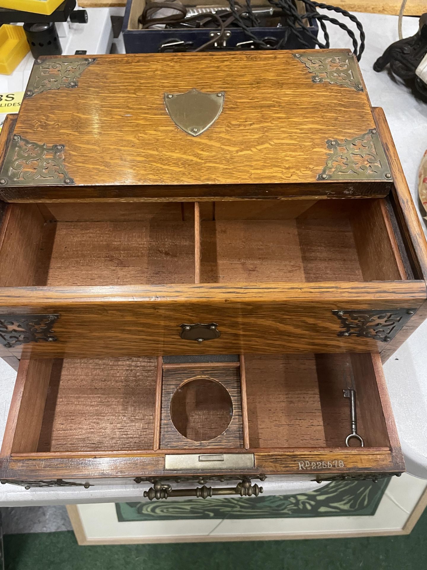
(1) Edge to edge, how wide is the brass escutcheon plate at (194,109)?
A. 71 mm
B. 48 mm
Solution: B
(2) How much does the metal tool at (352,417) measure along its longest side?
A. 25 mm
B. 12 mm
C. 51 mm
D. 6 mm
Solution: C
(3) If I drew a straight line from the brass escutcheon plate at (194,109) to the metal tool at (352,417), how long would it be?
A. 61 mm
B. 104 mm
C. 176 mm
D. 299 mm
Solution: D
